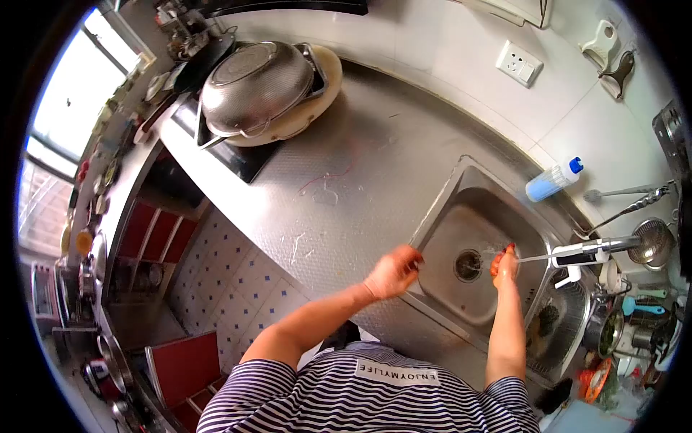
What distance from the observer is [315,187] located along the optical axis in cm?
53.6

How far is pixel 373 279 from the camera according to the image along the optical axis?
39.9 cm

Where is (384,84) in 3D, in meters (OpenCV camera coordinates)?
(0.090, -0.473, 0.626)

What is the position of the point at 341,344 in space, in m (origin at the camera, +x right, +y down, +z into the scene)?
(-0.046, 0.339, 0.567)

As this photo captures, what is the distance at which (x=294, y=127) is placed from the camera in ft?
1.584

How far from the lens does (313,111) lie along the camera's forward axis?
490 millimetres

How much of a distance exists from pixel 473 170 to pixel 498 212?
0.175 meters

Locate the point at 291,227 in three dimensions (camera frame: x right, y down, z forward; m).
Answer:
(-0.160, 0.005, 0.521)

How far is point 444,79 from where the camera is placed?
464mm

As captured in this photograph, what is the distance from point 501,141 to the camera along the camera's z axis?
1.624 feet

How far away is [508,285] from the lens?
1.342 ft

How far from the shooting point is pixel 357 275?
0.488m

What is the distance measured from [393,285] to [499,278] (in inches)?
11.25

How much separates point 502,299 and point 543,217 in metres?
0.285

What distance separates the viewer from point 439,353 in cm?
44.4

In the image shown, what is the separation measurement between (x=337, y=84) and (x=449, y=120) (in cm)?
32.8

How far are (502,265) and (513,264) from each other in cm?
2.9
